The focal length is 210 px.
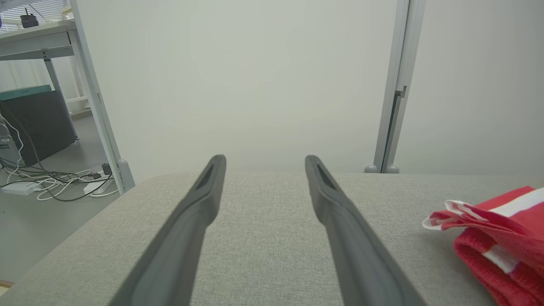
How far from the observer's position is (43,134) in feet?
4.770

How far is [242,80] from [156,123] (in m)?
0.366

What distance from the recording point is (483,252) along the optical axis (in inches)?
6.95

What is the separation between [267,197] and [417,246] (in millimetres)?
219

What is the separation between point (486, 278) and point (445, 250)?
0.064 m

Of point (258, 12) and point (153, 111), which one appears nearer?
point (258, 12)

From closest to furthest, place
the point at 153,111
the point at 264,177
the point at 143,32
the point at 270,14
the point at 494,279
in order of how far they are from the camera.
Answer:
the point at 494,279 → the point at 264,177 → the point at 270,14 → the point at 143,32 → the point at 153,111

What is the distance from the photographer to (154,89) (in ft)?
2.352

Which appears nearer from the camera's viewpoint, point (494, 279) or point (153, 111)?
point (494, 279)

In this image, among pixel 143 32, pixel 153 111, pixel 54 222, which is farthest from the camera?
pixel 54 222

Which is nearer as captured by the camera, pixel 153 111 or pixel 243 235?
pixel 243 235

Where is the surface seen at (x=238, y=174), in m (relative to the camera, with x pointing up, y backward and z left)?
(-0.063, -0.458, 0.071)

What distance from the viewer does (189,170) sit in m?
0.827

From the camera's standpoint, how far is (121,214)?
1.161ft

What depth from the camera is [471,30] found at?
542mm

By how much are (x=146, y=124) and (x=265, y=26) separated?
0.549m

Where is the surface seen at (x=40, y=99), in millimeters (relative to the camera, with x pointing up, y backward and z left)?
(329, -1399, 1628)

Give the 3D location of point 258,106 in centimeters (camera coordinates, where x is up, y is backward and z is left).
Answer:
(13.0, -69.6, 4.3)

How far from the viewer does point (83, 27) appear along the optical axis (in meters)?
0.661

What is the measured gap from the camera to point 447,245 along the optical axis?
0.243 m

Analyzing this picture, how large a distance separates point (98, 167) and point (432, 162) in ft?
5.855

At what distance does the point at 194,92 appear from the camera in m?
0.704

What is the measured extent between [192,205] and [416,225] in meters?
0.314
